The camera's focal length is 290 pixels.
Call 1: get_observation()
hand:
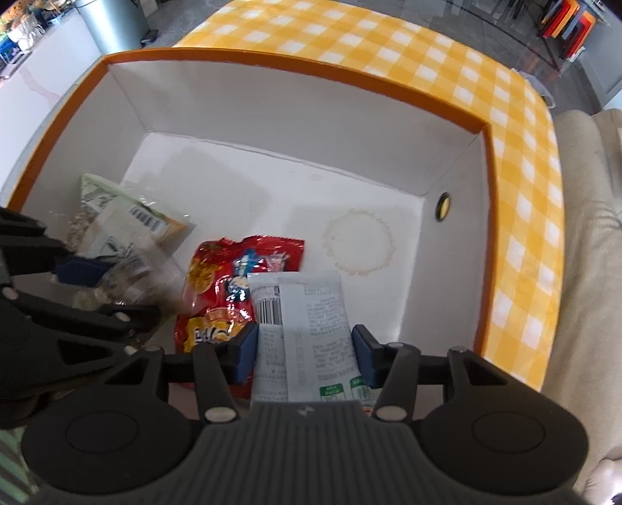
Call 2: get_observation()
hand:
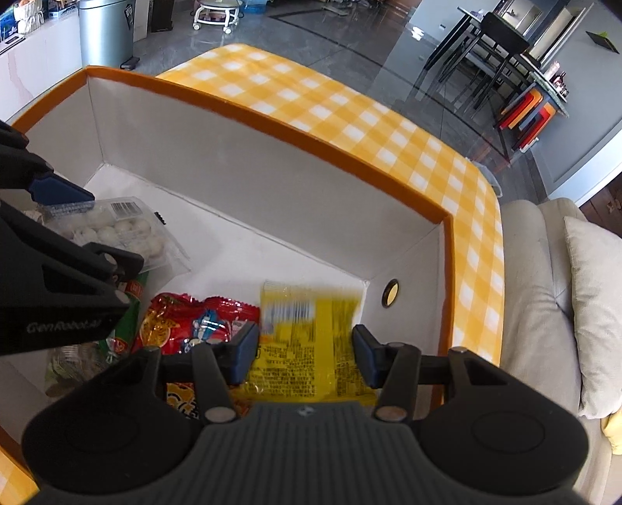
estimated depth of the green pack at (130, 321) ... 15 cm
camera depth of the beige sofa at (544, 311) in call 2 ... 41 cm
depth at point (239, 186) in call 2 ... 21 cm
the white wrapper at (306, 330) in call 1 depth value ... 14 cm
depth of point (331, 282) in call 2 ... 25 cm
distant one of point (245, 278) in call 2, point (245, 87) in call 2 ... point (245, 87) in call 2
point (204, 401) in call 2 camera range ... 6 cm
